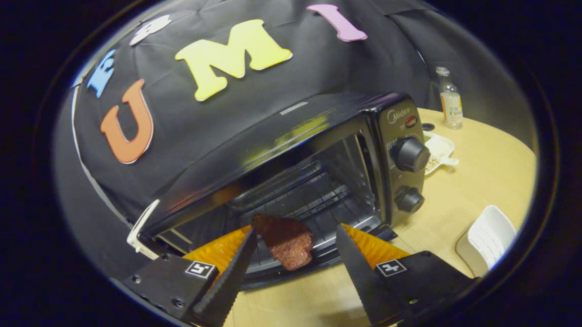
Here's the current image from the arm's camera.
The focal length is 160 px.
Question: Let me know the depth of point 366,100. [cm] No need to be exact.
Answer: Approx. 12 cm.

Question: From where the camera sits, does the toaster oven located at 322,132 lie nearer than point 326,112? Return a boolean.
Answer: True

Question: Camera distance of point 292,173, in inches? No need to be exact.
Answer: Approx. 13 in.

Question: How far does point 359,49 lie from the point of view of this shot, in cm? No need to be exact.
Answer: Approx. 43 cm.

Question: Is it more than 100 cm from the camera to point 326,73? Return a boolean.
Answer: False

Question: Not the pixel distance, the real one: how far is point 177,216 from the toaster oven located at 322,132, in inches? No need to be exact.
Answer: Approx. 6 in.

